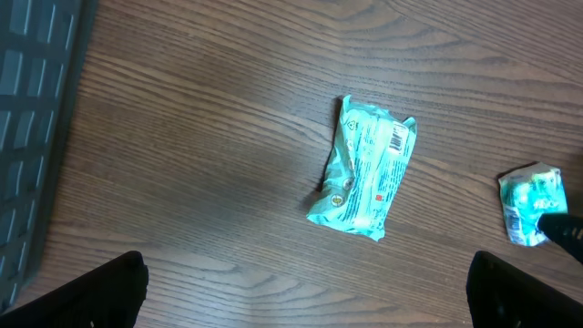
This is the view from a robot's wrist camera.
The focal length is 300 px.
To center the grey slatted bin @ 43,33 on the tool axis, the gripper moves sixteen centimetres left and seven centimetres up.
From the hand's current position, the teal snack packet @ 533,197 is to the right.
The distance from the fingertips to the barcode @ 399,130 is twenty-one centimetres.
